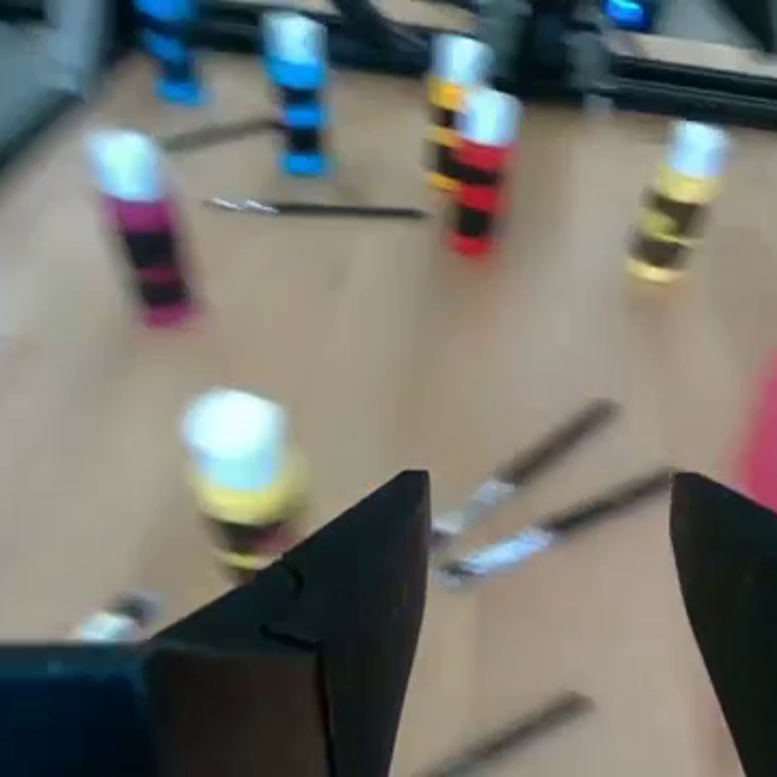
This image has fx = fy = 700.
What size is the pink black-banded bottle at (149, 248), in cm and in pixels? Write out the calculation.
True size ≈ 10.2 cm
Endpoints: (119, 131), (170, 325)
Apparent size = √((170 − 119)² + (325 − 131)²) = 201 px
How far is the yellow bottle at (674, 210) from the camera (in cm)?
42.7
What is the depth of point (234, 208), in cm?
46.5
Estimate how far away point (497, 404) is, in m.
0.38
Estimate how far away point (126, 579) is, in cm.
28.6
